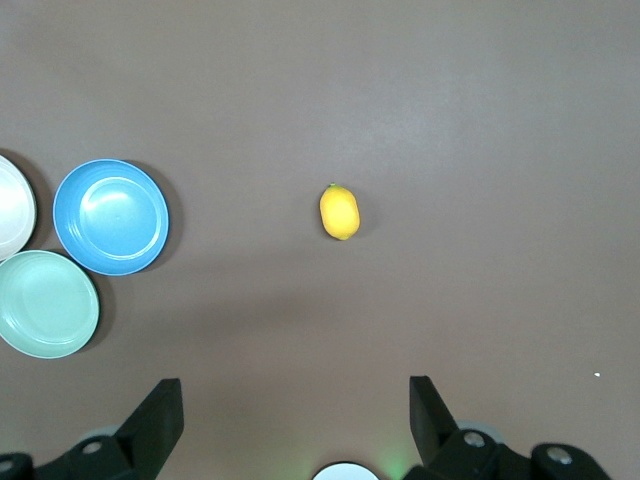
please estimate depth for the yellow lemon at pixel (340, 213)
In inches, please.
23.5 in or so.
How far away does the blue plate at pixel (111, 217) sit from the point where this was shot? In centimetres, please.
Roughly 66.0 cm from the viewpoint.
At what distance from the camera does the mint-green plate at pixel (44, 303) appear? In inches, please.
Estimated at 27.1 in.
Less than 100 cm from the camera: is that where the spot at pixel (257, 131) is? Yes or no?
yes
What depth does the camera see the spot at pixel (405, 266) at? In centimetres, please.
66.5 cm from the camera.
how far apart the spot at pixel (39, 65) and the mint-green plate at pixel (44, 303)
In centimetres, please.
It's about 40.9 cm.
